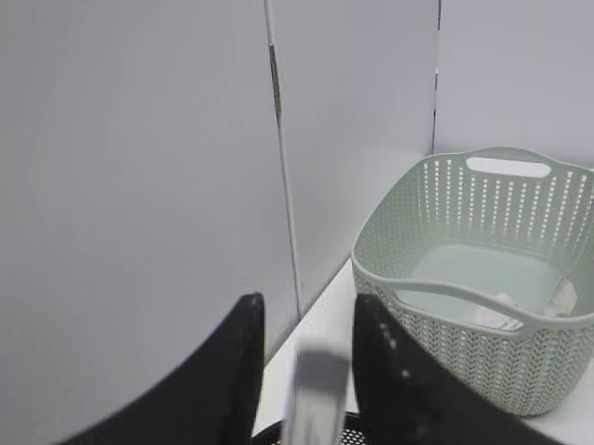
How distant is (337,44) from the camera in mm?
366

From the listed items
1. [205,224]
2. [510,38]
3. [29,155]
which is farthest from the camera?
[510,38]

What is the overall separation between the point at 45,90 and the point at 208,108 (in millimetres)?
90

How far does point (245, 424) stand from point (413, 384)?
38 millimetres

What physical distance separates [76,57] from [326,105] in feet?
0.71

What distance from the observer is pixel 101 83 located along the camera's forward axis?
0.19 m

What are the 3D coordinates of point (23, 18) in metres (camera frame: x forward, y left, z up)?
(0.161, 0.096, 0.066)

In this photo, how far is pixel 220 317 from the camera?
29.0 centimetres

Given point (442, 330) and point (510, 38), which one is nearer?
point (442, 330)

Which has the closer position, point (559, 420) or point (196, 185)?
point (196, 185)

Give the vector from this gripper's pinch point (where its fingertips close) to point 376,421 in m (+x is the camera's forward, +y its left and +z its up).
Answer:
(-0.029, -0.013, -0.011)

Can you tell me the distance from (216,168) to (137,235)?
0.06m

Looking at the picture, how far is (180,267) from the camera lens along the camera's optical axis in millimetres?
250

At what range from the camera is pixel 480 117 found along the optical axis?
24.72 inches

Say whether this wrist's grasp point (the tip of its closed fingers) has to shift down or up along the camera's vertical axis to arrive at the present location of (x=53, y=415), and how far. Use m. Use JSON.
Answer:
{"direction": "down", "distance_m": 0.058}

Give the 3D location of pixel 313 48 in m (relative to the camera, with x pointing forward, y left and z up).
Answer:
(0.334, -0.012, 0.115)

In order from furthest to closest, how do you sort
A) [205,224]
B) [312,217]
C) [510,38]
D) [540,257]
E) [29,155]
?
1. [510,38]
2. [540,257]
3. [312,217]
4. [205,224]
5. [29,155]

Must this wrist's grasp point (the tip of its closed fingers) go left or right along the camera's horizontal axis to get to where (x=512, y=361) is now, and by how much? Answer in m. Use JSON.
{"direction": "right", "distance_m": 0.117}

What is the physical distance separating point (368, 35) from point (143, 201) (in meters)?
0.28

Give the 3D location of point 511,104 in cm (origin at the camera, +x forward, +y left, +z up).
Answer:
(60.1, -28.0, 13.3)

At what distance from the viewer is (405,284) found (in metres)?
0.26

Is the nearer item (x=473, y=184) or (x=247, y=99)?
(x=247, y=99)

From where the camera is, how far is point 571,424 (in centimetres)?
27.6

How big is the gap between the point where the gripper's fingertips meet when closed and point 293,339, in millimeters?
254

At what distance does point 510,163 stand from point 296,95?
21.3cm

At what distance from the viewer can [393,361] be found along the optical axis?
0.277 ft

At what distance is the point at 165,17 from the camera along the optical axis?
214mm
